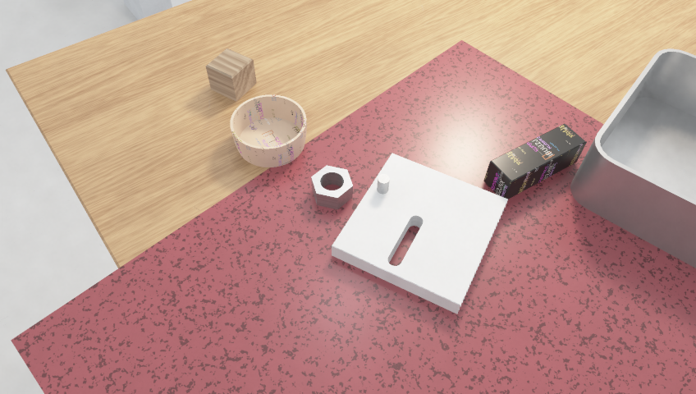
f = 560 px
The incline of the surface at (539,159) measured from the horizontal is 0 deg.
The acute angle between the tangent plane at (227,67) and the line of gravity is 90 deg.
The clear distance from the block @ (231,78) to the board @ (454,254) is 16.9 cm.
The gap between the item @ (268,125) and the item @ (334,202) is 3.4 cm.
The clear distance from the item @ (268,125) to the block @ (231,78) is 3.1 cm.
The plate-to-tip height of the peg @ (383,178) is 1.5 cm.
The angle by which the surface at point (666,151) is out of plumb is 90 deg.
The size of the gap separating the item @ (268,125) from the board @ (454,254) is 7.7 cm.
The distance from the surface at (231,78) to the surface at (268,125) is 5.7 cm.
